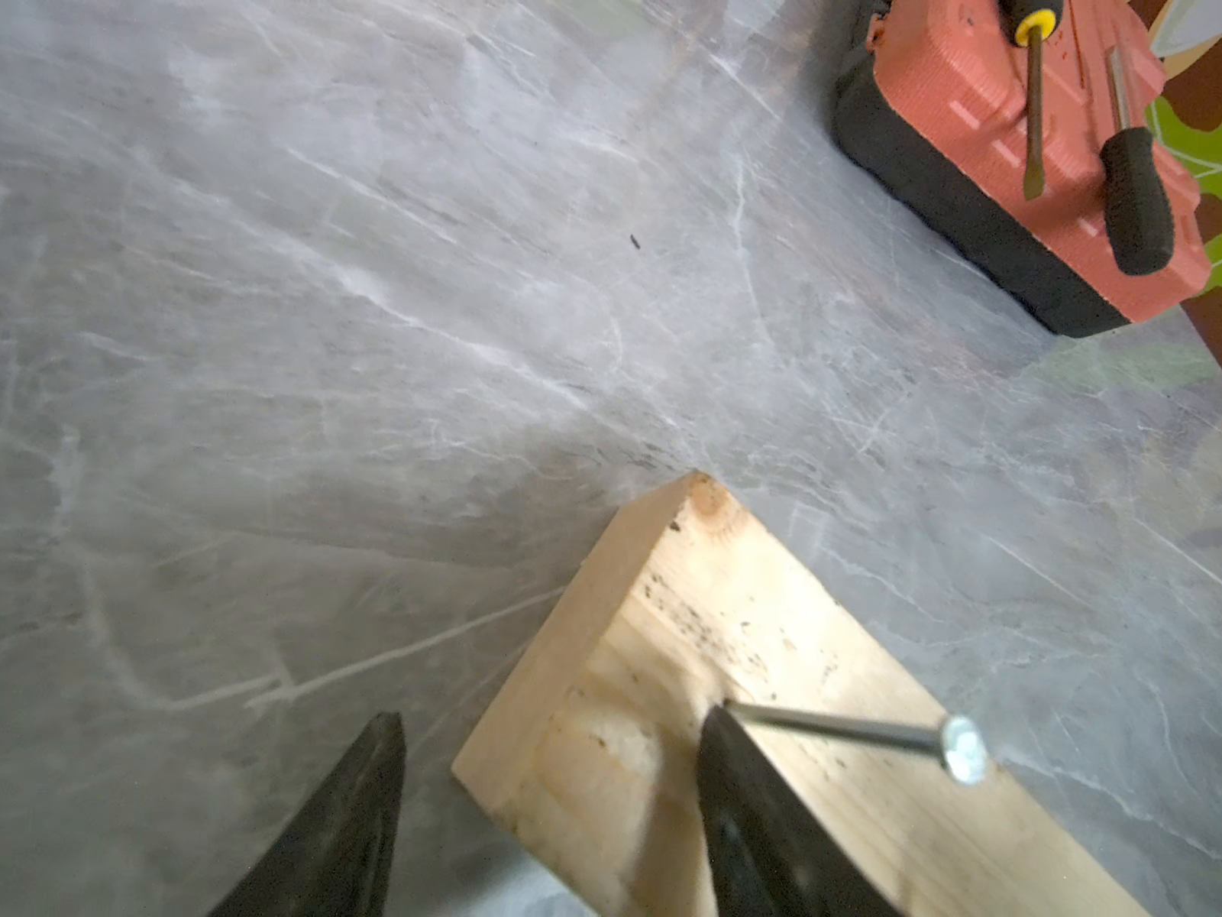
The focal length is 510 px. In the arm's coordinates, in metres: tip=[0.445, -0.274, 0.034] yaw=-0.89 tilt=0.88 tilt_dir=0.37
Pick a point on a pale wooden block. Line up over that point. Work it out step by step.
Pale wooden block: pixel (767, 619)
Spot straight below the gripper: (546, 744)
Gap right in the image ≈ 0.049 m
Gap up in the image ≈ 0.021 m
Image right, in the arm's axes = (cos(yaw), sin(yaw)) = (cos(-0.89), sin(-0.89)) = (0.629, -0.777)
Image up, in the arm's axes = (-sin(yaw), cos(yaw)) = (0.777, 0.629)
Move = gap right · image right + gap up · image up = 0.049 · (0.629, -0.777) + 0.021 · (0.777, 0.629) = (0.047, -0.025) m
Goal = tip + move = (0.445, -0.274) + (0.047, -0.025) = (0.492, -0.299) m
Length of the move = √(0.047² + (-0.025)²) = 0.053 m
Lined up before the move (within 0.02 m)? 0.053 ≥ 0.02, so no
